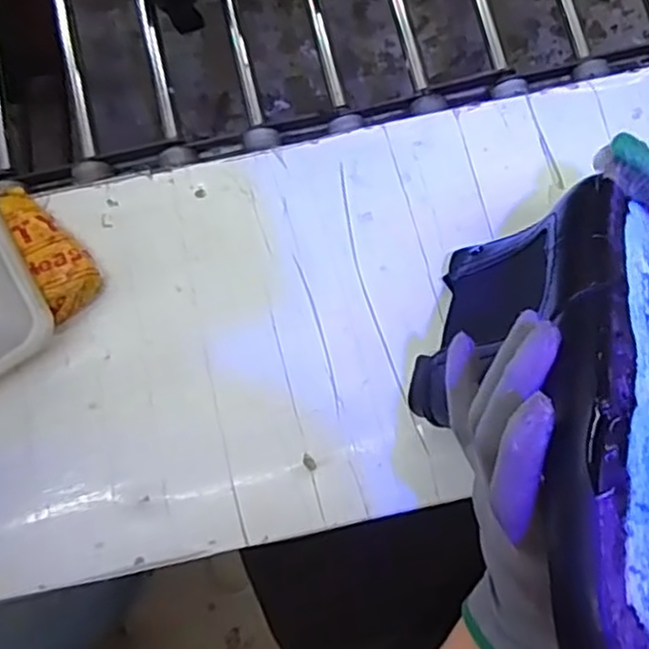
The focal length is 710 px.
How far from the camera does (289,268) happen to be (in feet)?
1.439

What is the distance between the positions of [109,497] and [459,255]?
24.5 cm

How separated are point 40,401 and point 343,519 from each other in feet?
0.629

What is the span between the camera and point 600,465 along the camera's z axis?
8.84 inches

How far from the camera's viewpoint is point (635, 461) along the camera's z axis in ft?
0.765

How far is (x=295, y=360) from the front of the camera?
0.433m

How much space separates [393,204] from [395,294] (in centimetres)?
5.6

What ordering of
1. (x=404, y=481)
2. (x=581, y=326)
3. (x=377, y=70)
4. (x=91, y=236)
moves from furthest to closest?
(x=377, y=70)
(x=91, y=236)
(x=404, y=481)
(x=581, y=326)

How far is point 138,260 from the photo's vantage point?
0.453m

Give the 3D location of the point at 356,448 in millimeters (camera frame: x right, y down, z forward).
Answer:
(22, 71, 420)

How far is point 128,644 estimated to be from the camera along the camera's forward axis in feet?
4.056

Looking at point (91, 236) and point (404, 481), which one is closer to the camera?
point (404, 481)

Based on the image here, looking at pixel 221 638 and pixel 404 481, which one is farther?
pixel 221 638

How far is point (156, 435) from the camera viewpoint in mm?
440

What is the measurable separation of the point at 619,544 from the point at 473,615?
14.1cm

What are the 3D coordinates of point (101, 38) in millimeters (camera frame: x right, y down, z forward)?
(-219, -289, 726)

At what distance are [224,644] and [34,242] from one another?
0.923 meters

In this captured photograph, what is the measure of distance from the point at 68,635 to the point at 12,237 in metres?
0.374

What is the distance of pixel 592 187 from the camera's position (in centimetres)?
31.8

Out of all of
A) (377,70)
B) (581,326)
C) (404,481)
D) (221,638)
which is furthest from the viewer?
(221,638)

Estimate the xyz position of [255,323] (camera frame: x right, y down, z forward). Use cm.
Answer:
(-3.8, -0.3, 43.8)

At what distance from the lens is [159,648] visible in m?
1.219

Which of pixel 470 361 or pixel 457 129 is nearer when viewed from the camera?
pixel 470 361
